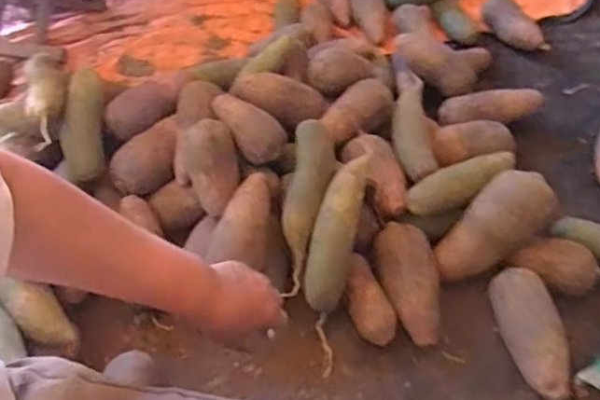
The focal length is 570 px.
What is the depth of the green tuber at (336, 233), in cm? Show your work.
Opposite edges: (353, 159), (318, 313)
True size ~ 21.6 cm
Apparent size = sqrt((353 - 318)**2 + (313 - 159)**2) = 158 px
Distance from the camera = focal length * true size / apparent size = 570 * 21.6 / 158 = 77.9 cm
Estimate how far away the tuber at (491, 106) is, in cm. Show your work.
Opposite edges: (439, 107), (541, 106)
True size ~ 18.0 cm
Apparent size = sqrt((541 - 439)**2 + (107 - 106)**2) = 102 px
Distance from the camera = focal length * true size / apparent size = 570 * 18.0 / 102 = 100.6 cm
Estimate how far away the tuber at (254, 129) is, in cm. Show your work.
Opposite edges: (227, 93), (272, 162)
True size ~ 12.2 cm
Apparent size = sqrt((272 - 227)**2 + (162 - 93)**2) = 82 px
Distance from the camera = focal length * true size / apparent size = 570 * 12.2 / 82 = 84.8 cm
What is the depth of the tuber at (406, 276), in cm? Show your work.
Opposite edges: (389, 222), (433, 345)
True size ~ 17.4 cm
Apparent size = sqrt((433 - 389)**2 + (345 - 222)**2) = 131 px
Distance from the camera = focal length * true size / apparent size = 570 * 17.4 / 131 = 75.7 cm
